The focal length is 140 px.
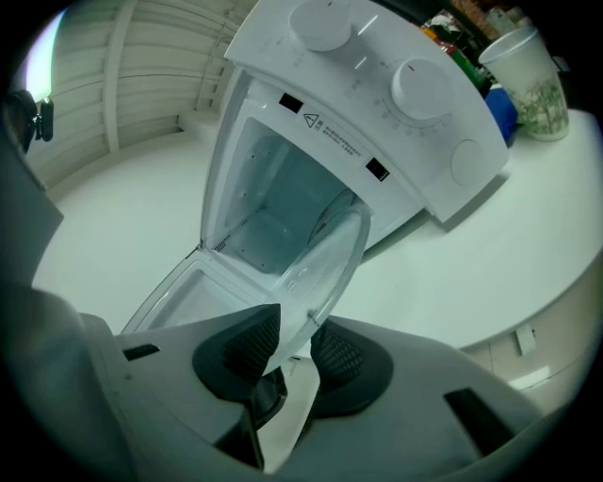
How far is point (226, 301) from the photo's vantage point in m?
0.270

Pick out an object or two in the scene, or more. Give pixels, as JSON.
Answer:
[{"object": "plate", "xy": [330, 264]}]

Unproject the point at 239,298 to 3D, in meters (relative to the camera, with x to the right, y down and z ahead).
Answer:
(-0.137, 0.131, 0.286)

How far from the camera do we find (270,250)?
407 mm

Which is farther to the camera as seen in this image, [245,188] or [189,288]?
[245,188]

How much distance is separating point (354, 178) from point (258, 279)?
29.8 cm

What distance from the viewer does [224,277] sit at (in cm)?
28.8

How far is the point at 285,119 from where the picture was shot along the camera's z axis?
0.373ft

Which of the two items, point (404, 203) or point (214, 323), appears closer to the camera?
point (214, 323)

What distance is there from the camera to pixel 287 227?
0.504 meters

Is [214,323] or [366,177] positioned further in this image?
[366,177]

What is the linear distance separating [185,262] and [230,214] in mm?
144

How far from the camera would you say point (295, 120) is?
0.113 metres

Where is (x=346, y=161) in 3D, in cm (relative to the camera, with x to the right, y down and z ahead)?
(4.2, -7.5, 12.3)

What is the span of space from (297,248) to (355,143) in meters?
0.391

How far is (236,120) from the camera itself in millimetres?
124

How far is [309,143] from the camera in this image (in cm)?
12.3

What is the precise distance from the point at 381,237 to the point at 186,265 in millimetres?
351
